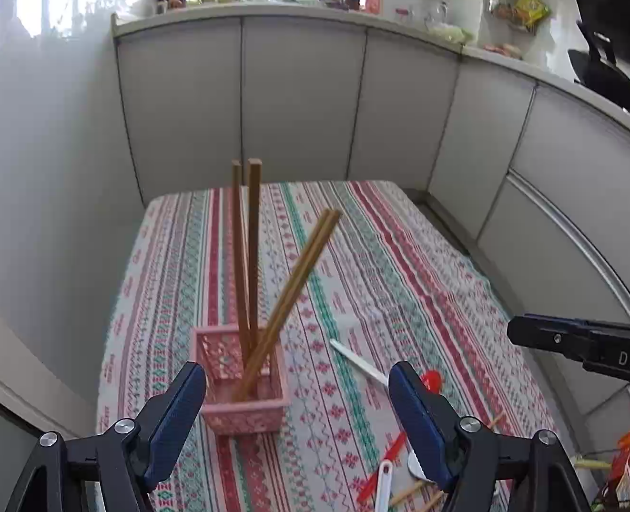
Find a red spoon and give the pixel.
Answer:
(429,379)

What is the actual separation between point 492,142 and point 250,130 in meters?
0.84

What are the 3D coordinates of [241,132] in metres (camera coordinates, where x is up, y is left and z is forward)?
(0.432, 0.244, 0.927)

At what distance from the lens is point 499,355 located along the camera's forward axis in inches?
14.16

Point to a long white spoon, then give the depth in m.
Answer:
[358, 363], 0.327 m

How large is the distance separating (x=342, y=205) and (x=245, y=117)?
54.5cm

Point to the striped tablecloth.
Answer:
(355, 263)

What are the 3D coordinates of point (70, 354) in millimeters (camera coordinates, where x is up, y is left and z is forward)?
(-181, 490, 408)

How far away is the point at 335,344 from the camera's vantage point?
0.35 metres

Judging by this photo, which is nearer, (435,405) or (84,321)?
(435,405)

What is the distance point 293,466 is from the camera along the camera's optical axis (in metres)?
0.24

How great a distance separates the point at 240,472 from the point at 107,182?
0.81 metres

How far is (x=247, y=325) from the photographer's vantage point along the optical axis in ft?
0.75

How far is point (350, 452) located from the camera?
253 mm

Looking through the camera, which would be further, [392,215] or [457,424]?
[392,215]

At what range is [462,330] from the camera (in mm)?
388

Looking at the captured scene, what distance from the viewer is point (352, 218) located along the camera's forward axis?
1.899 feet

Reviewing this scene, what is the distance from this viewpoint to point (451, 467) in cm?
5.7

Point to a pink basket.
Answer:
[239,382]

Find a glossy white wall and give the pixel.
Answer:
(22, 181)

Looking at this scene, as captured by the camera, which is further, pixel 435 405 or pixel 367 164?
pixel 367 164

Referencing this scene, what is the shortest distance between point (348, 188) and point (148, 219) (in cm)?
44.1
